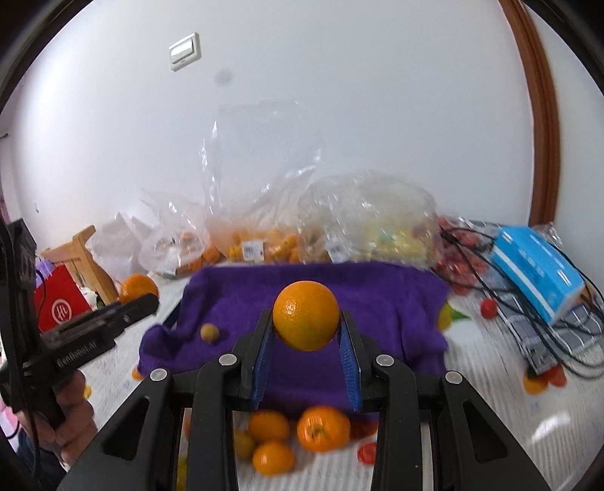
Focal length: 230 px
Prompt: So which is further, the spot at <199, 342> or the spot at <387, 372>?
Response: spot at <199, 342>

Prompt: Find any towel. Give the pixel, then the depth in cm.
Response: <377, 302>, 29.5cm

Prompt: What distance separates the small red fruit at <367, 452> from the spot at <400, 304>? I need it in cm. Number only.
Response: 18.4

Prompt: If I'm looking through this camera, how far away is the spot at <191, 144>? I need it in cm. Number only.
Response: 46.0

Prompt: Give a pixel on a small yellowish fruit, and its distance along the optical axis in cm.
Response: <210, 332>, 26.8cm

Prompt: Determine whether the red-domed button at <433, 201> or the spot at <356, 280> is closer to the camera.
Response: Not in view

